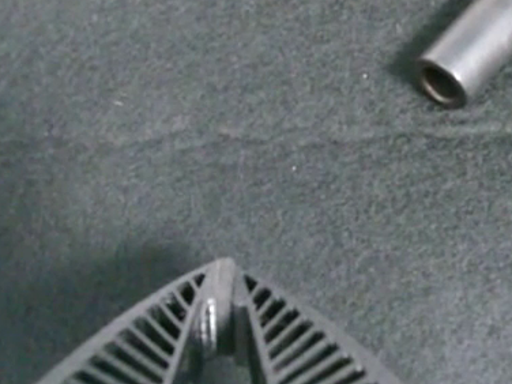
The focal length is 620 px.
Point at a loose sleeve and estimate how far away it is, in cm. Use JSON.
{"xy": [482, 41], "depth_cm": 16.6}
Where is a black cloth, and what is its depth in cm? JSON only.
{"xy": [52, 83], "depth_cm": 18.4}
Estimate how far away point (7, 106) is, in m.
0.183
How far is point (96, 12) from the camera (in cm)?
19.2
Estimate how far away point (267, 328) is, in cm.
10.8
